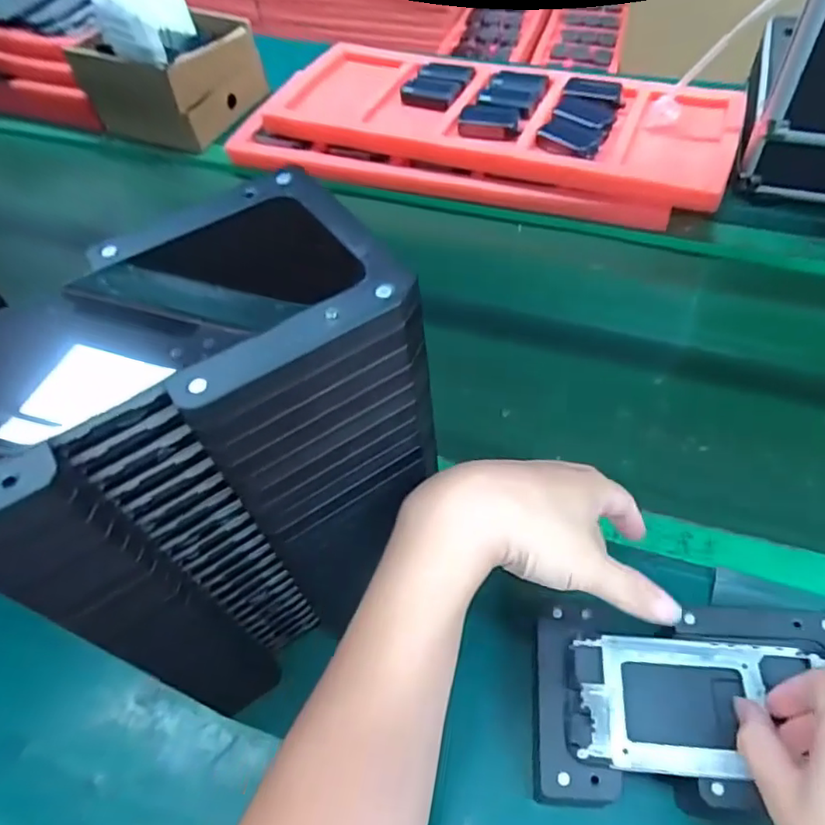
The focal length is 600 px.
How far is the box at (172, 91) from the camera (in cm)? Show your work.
Edge pixels: (92, 106), (261, 60)
True size ≈ 24.0 cm
Size in the image = √((261 - 92)² + (106 - 60)²) = 175 px
Distance = focal length × true size / size in the image = 600 × 24.0 / 175 = 82.3 cm
